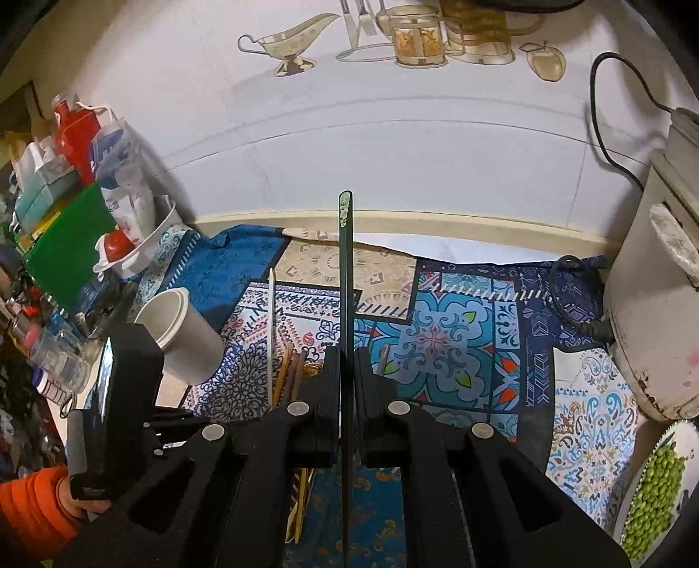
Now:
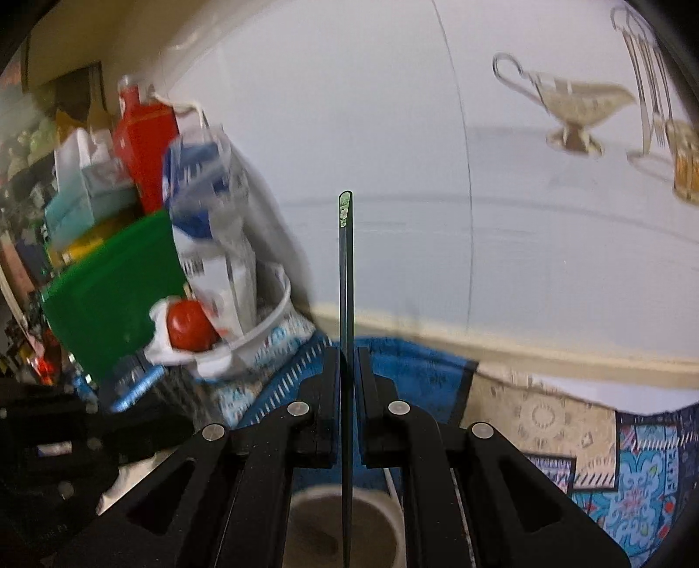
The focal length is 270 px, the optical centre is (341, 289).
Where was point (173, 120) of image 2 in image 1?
[94, 118]
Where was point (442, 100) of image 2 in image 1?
[218, 75]
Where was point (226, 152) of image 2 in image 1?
[126, 133]
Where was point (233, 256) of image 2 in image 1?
[132, 193]
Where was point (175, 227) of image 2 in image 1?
[102, 188]
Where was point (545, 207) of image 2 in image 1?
[286, 114]
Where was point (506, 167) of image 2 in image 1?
[257, 100]
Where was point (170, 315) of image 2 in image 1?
[106, 243]
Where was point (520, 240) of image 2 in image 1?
[280, 139]
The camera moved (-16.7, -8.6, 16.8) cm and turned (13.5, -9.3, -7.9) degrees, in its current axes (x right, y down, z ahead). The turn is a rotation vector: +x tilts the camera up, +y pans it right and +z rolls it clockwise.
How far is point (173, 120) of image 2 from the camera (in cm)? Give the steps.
Same point in image 1: (94, 118)
Lens distortion: too large to triangulate
Depth ~ 32.8 cm
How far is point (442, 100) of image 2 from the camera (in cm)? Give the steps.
Same point in image 1: (218, 75)
Lens distortion: too large to triangulate
Depth ~ 17.2 cm
